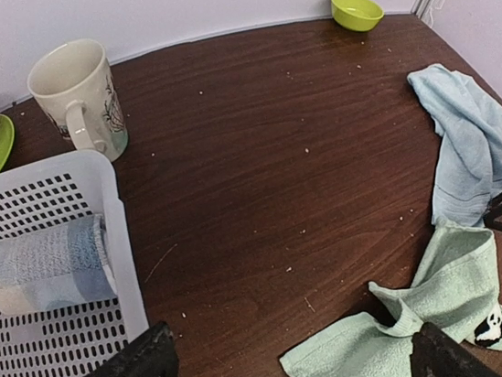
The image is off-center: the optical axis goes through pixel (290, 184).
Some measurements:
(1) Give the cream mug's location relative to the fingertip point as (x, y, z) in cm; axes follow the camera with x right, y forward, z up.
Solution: (-25.8, 18.9, 17.5)
